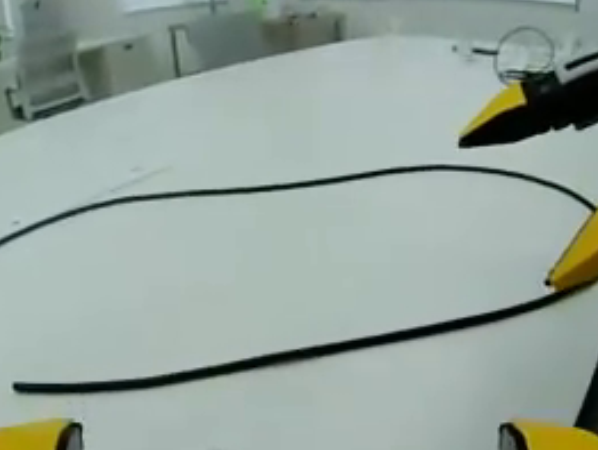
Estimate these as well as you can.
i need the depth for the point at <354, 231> roughly 0.475 m
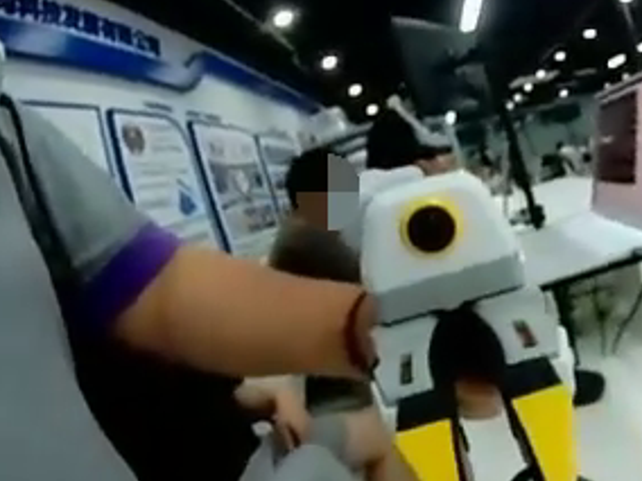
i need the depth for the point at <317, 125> roughly 4.668 m
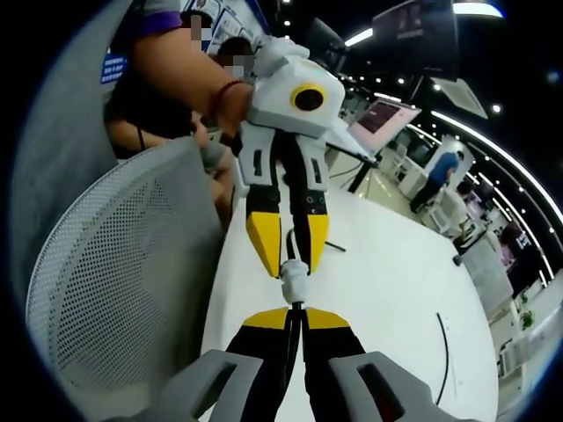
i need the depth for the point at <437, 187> roughly 2.449 m
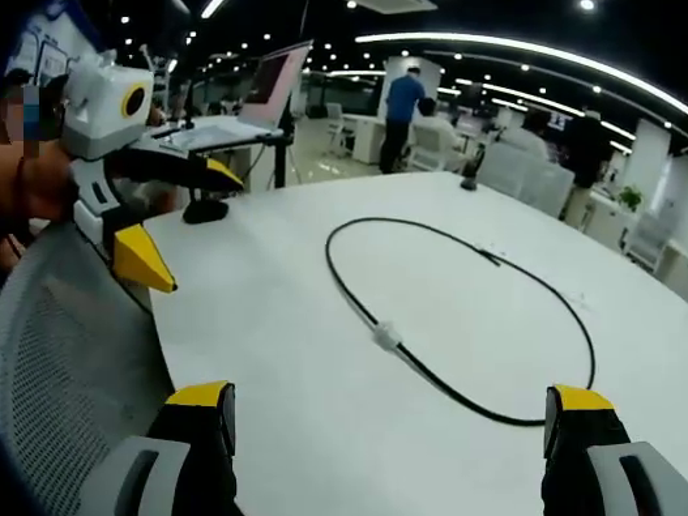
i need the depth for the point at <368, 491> roughly 0.157 m
